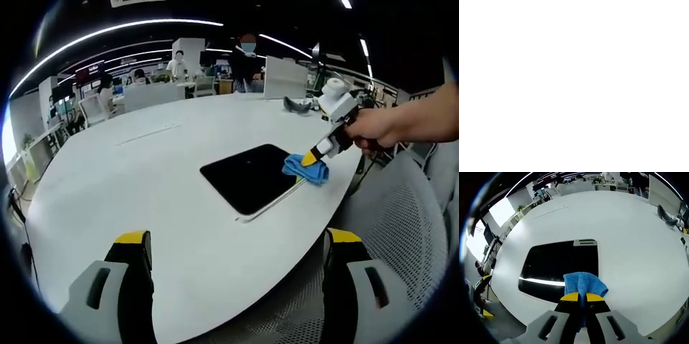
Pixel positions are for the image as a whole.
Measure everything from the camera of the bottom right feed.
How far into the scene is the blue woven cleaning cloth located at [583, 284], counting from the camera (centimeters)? 11.2 cm
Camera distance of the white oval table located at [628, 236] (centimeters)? 18.5 cm
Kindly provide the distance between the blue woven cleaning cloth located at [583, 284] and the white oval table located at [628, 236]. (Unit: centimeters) 19.1 cm
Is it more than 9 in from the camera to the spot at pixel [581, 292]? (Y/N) N
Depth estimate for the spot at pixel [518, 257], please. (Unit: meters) 0.241 m
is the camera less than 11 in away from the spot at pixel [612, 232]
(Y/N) Y
